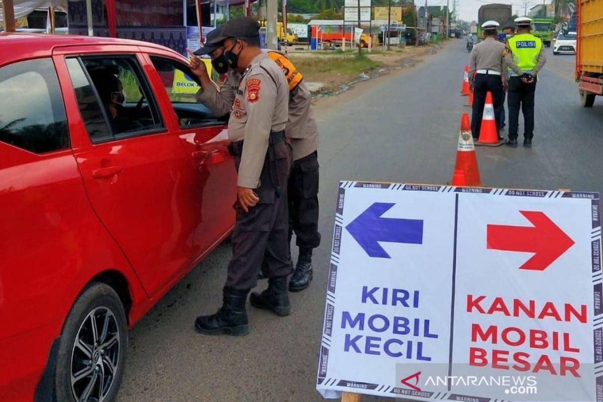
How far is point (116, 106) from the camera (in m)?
3.51
